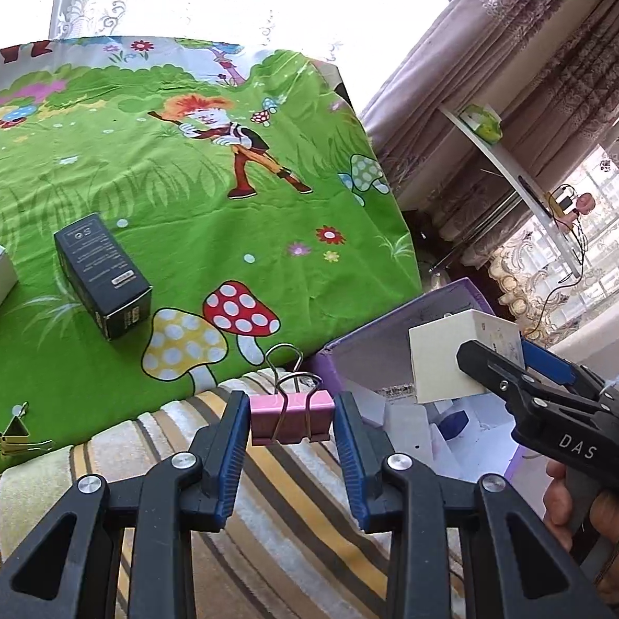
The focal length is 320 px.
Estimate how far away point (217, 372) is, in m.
0.23
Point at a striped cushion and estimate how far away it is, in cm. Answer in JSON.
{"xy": [290, 563], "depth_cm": 10.4}
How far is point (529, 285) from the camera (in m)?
1.33
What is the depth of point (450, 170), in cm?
136.7
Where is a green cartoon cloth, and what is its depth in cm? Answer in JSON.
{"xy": [238, 181], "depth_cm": 33.3}
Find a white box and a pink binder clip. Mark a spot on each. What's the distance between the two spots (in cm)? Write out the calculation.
White box: at (435, 342), depth ≈ 18.3 cm
Pink binder clip: at (282, 417), depth ≈ 11.2 cm
Difference in the image plane ≈ 9.4 cm
Depth difference = 18.3 − 11.2 = 7.1 cm
Total distance = √(difference in the image plane² + depth difference²) = √(9.4² + 7.1²) = 11.8 cm
